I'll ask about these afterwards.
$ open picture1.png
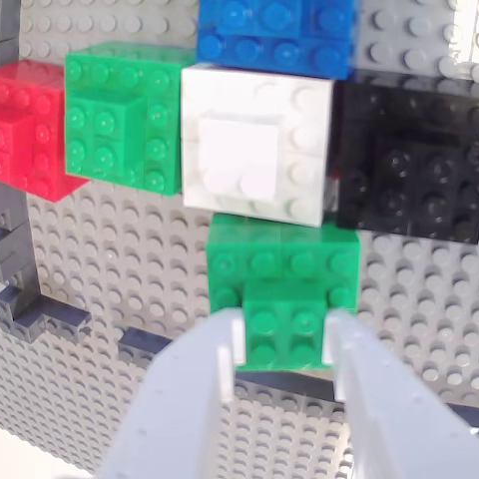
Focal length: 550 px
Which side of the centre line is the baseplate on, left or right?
Left.
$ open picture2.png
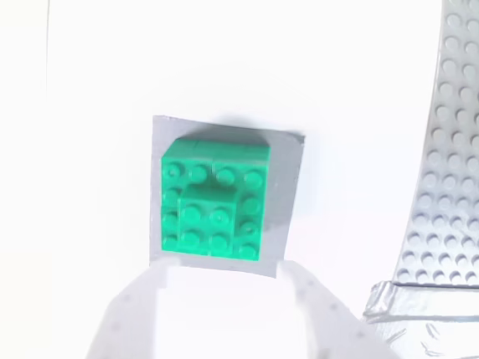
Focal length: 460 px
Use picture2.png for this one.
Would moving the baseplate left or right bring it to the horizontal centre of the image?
Left.
